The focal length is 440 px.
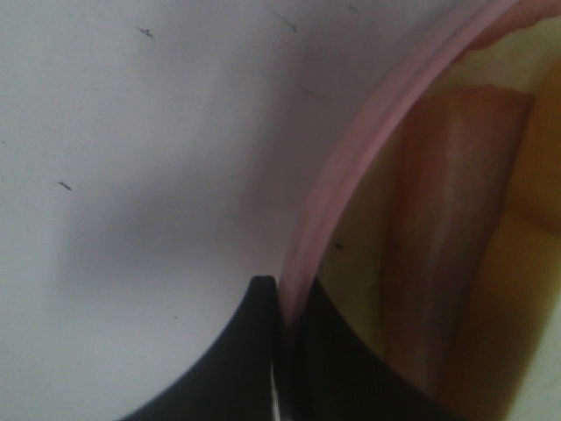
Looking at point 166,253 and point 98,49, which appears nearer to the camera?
point 98,49

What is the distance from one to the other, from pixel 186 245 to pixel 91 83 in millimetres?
61

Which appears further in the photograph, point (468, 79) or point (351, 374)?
point (468, 79)

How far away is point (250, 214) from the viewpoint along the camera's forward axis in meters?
0.160

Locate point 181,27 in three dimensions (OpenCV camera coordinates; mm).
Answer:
(-30, -51, 134)

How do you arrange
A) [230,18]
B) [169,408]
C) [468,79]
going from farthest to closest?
[230,18] > [468,79] > [169,408]

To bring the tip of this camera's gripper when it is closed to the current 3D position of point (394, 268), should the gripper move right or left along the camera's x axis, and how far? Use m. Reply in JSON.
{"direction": "right", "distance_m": 0.032}

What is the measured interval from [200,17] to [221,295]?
98mm

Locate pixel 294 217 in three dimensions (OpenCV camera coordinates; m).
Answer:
(0.005, 0.009, 0.165)

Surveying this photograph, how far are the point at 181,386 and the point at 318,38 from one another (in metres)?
0.116

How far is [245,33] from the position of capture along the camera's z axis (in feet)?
0.458

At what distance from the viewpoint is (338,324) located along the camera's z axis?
89 mm

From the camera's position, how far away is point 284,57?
145 mm

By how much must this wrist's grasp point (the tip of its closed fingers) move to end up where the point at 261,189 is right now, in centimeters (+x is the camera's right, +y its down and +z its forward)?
(-0.7, -3.3, 3.7)

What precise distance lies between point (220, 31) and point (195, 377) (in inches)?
4.11

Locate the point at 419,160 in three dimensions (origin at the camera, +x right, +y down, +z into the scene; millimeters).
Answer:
(37, -9, 118)

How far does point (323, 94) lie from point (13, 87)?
0.096 meters

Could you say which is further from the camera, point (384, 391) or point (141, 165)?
point (141, 165)

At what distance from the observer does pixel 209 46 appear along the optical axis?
0.138 metres

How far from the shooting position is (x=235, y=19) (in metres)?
0.137

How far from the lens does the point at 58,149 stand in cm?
13.7

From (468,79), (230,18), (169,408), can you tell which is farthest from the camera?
(230,18)

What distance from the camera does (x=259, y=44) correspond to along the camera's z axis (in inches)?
5.58

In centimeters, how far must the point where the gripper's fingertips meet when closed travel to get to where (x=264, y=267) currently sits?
4.8

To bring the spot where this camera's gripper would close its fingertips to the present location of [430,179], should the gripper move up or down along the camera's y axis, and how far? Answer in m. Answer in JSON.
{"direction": "up", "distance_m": 0.035}

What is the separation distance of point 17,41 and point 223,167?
0.070 metres

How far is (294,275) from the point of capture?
0.111m
